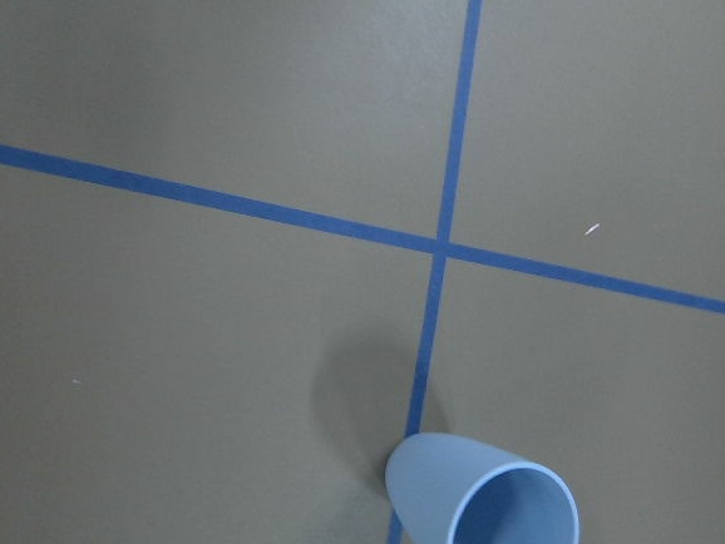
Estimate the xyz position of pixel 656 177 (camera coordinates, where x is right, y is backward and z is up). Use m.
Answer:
(0.225, -0.450, 0.073)

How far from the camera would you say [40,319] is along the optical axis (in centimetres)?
30.6

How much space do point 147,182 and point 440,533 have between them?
0.788 feet

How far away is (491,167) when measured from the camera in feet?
1.312

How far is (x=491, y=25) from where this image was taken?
1.306ft

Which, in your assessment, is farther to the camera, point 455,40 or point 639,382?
point 639,382

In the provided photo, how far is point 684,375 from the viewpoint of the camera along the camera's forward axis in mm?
464

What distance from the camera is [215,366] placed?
13.33 inches

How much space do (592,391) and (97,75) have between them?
388 mm

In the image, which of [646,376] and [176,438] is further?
[646,376]

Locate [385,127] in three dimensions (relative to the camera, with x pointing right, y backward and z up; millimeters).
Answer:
(15, -373, 92)

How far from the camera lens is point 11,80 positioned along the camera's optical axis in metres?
0.300

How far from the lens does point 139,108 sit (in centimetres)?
32.2

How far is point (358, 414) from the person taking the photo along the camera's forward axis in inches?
14.56

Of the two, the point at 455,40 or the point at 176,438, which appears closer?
the point at 176,438

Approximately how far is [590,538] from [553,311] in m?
0.174

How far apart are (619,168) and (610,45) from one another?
0.090m

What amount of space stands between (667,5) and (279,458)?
438mm

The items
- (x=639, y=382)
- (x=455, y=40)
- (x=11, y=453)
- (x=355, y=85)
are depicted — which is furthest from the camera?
(x=639, y=382)

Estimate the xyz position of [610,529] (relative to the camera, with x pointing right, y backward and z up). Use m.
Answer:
(0.187, -0.442, -0.195)

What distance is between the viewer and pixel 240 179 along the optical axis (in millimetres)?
342

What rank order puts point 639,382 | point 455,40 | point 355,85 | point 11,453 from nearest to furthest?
point 11,453
point 355,85
point 455,40
point 639,382

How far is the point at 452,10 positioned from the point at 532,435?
0.297 m
